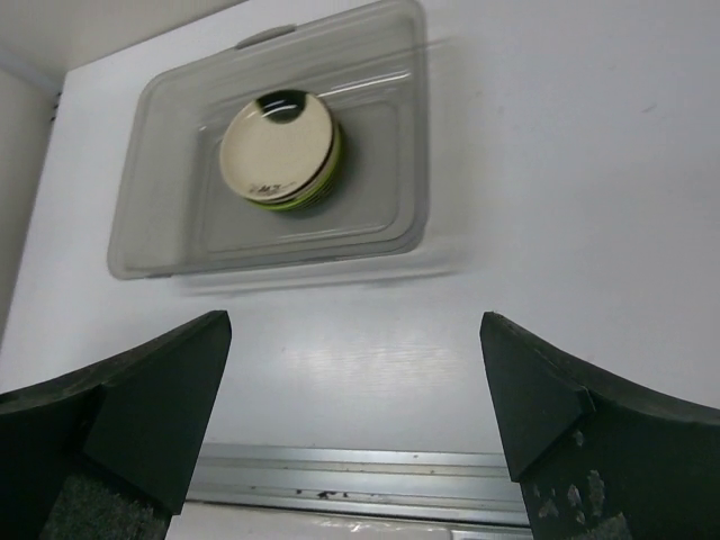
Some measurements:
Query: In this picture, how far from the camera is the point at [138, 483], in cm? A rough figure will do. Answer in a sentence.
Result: The distance from the camera to the point at [138, 483] is 9cm.
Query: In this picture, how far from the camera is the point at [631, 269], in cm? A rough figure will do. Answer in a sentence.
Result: The distance from the camera to the point at [631, 269] is 41cm.
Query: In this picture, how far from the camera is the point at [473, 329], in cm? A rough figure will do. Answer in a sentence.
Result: The distance from the camera to the point at [473, 329] is 45cm.
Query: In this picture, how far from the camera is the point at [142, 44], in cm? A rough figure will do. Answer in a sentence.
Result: The distance from the camera to the point at [142, 44] is 82cm.
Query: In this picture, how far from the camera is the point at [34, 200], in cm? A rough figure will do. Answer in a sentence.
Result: The distance from the camera to the point at [34, 200] is 87cm.
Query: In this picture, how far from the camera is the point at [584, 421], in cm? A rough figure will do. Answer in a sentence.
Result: The distance from the camera to the point at [584, 421] is 8cm.
